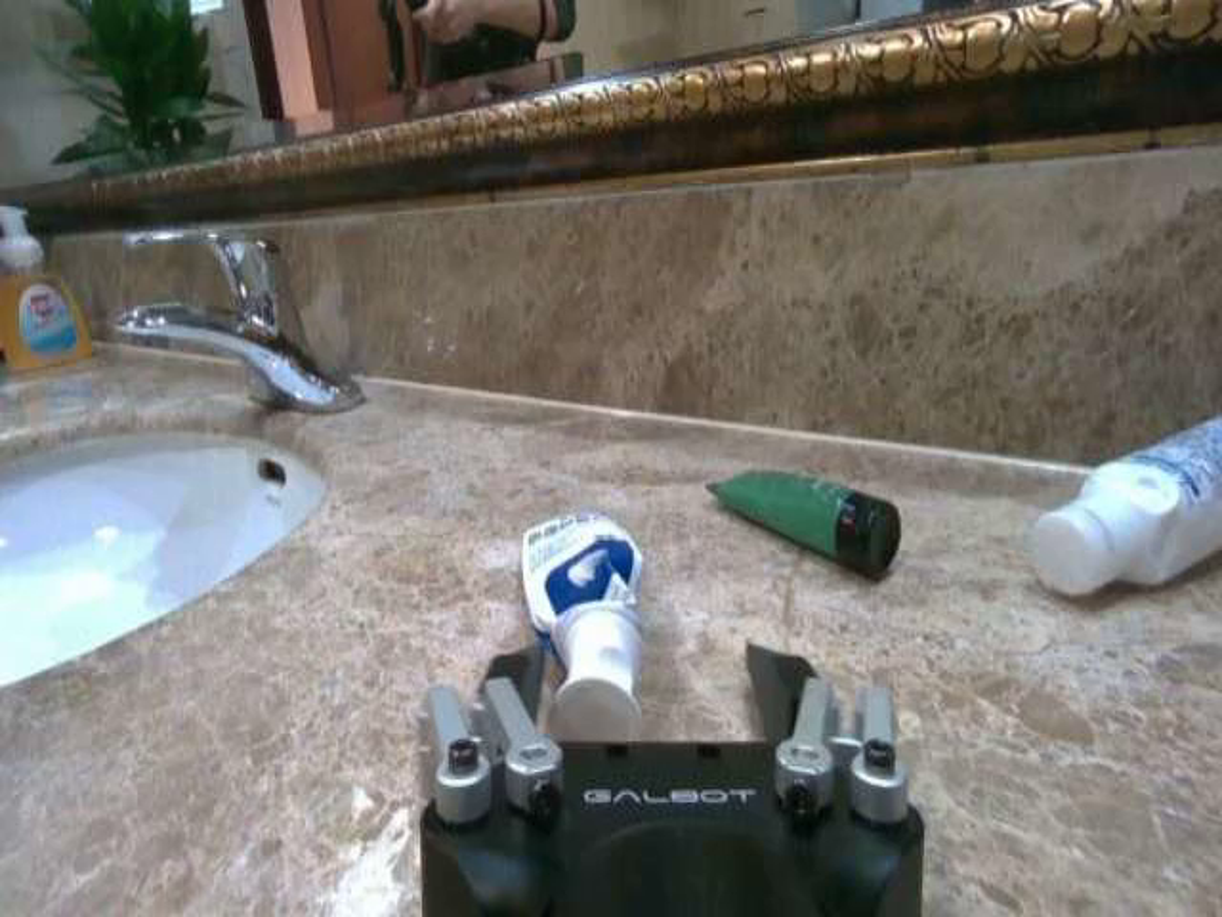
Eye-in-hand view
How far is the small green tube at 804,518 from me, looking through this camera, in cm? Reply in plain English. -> The small green tube at 804,518 appears at a camera distance of 29.3 centimeters.
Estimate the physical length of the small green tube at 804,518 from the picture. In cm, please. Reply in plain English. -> The true length of the small green tube at 804,518, not its pixel size, is 9.0 centimeters.
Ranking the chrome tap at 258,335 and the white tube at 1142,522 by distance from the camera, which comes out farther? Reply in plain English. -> When the chrome tap at 258,335 and the white tube at 1142,522 are compared by camera distance, the farther is the chrome tap.
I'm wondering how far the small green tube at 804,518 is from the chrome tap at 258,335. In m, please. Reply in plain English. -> The estimated distance from the small green tube at 804,518 to the chrome tap at 258,335 is 0.488 meters.
